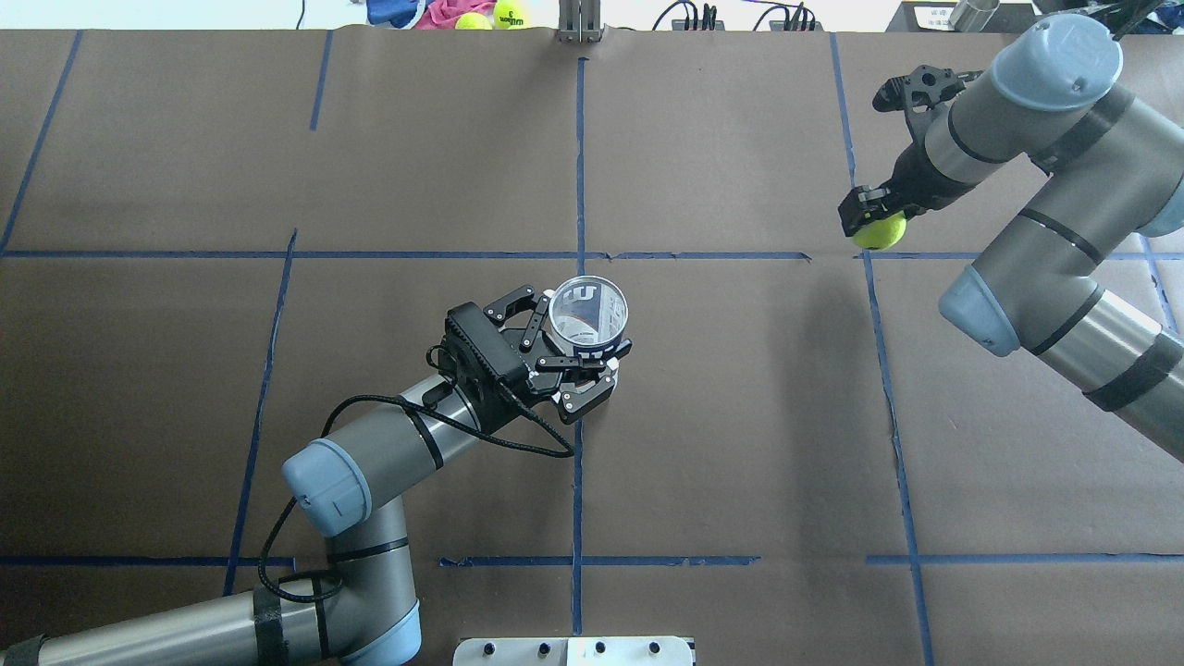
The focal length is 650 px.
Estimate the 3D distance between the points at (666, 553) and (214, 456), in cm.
56.3
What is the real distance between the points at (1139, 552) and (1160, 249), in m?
0.430
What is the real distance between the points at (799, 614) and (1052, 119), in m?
0.554
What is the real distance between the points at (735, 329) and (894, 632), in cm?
39.6
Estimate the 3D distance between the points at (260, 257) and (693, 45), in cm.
72.4
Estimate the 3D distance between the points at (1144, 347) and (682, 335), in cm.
47.2
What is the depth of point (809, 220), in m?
0.923
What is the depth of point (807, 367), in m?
0.843
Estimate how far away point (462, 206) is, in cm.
92.8
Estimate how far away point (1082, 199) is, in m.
0.514
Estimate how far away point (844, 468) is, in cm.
79.6
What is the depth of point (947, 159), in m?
0.601
